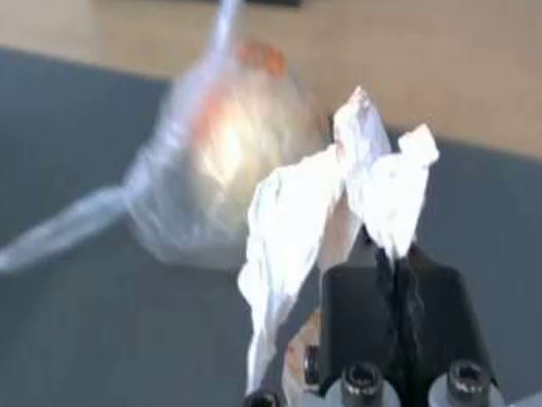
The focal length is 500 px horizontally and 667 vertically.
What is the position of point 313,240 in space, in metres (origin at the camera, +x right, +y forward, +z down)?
(0.012, 0.139, 0.008)

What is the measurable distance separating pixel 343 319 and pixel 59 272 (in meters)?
0.24

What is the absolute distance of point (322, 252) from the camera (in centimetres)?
14.1

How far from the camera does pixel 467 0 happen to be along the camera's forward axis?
50.6 centimetres

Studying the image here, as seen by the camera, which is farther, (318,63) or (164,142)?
(318,63)

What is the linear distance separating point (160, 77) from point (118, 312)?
7.22 inches

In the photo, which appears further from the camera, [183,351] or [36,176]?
[36,176]

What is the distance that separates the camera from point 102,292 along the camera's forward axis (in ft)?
0.95

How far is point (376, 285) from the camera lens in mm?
113

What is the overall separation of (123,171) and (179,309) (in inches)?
4.15

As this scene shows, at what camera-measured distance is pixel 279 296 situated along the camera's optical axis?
0.14 meters

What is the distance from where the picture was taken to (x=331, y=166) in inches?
5.58

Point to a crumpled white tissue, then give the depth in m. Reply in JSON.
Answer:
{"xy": [327, 193], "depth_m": 0.139}

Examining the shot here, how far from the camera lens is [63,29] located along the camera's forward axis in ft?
1.57

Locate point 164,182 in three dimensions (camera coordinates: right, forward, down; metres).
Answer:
(-0.056, 0.279, -0.008)

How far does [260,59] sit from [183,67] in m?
0.15

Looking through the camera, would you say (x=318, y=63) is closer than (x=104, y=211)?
No

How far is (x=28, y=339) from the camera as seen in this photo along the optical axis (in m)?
0.28
